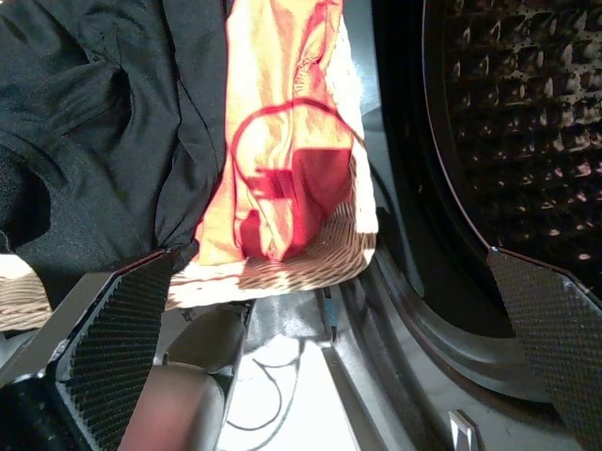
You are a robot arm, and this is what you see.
Query: How far away does the spot at pixel (592, 377) sit from the point where this was shot in cm?
Result: about 7.1 cm
Query: For the spot at pixel (21, 373) and the spot at pixel (531, 298), which is farther from the camera?
Result: the spot at pixel (531, 298)
Query: How far into the scene is the spot at pixel (570, 331), counting from the camera in cm?
Result: about 7.5 cm
Query: Not the pixel distance, the real one: how far is the spot at pixel (21, 373) from the spot at pixel (130, 336) in cm?
Result: about 2.6 cm
Query: Camera distance of the spot at pixel (130, 336) in cm?
Result: about 8.3 cm
Query: How far from the camera would you say the spot at pixel (145, 271) is in cm?
Result: about 8.9 cm
